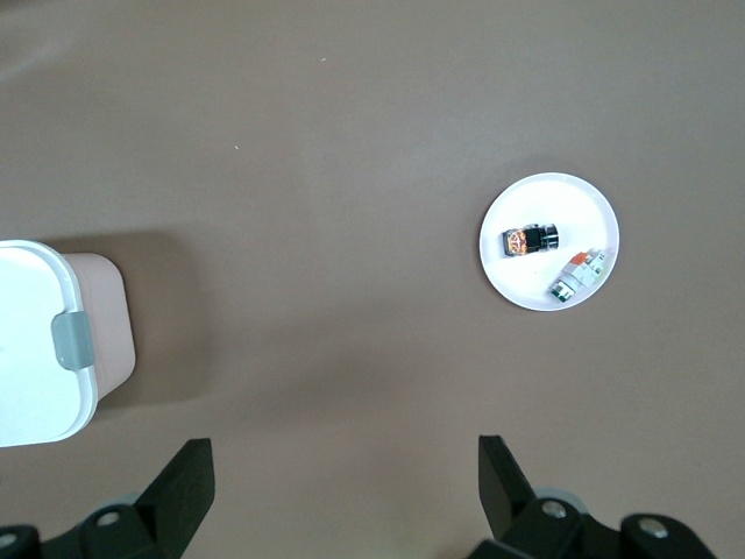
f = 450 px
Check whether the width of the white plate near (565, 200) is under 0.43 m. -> Yes.
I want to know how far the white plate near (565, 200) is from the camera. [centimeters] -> Its depth is about 60.8 cm.
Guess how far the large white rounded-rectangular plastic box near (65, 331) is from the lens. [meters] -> Looks like 0.497 m.
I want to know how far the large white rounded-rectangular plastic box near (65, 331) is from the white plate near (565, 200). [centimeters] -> Approximately 63.4 cm.
